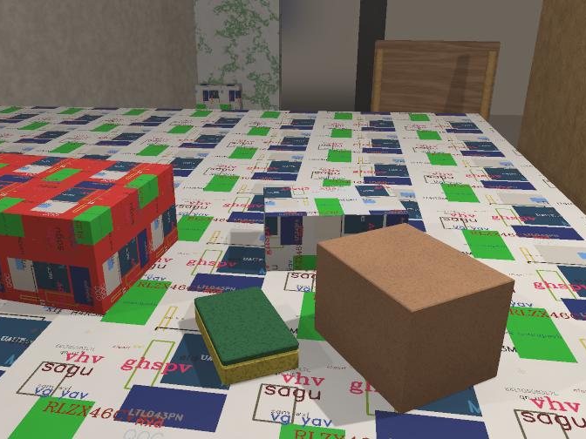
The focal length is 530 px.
farther object (the sponge @ (245,335) | the spot at (23,301)) = spot at (23,301)
larger camera distance the box @ (36,229) or the spot at (524,279) = spot at (524,279)
the spot at (390,123) or the spot at (465,82) in front = spot at (390,123)
viewer distance to the spot at (56,151) (centimeters) = 100
farther from lens, the spot at (187,206) or the spot at (289,436) = spot at (187,206)
